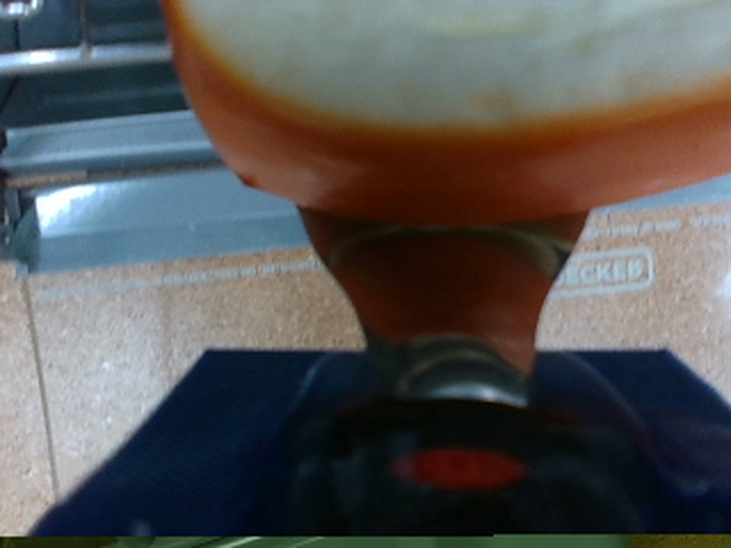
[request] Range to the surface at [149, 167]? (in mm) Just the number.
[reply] 179
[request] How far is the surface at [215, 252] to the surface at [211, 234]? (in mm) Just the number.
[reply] 5
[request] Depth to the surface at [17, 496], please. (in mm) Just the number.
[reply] 245
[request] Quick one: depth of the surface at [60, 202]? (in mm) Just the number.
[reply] 180
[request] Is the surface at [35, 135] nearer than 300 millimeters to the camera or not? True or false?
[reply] True.
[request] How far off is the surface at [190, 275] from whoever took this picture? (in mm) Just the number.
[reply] 252
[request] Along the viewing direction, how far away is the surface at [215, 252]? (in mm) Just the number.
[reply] 188
